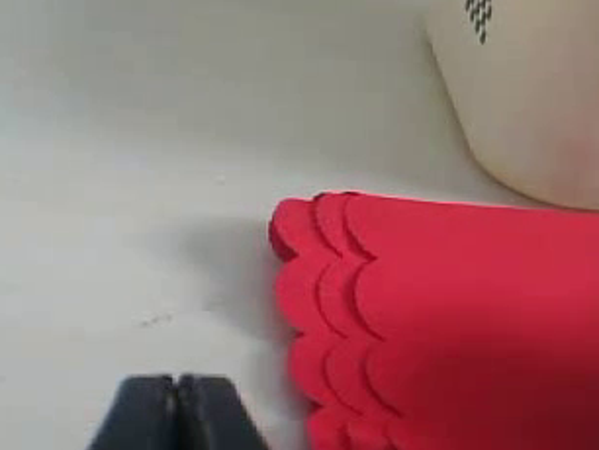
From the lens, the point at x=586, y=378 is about 37 cm away.
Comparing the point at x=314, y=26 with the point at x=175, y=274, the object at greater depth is the point at x=314, y=26.
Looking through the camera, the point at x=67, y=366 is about 35 cm away.
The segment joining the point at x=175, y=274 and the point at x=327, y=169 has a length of 12 cm.
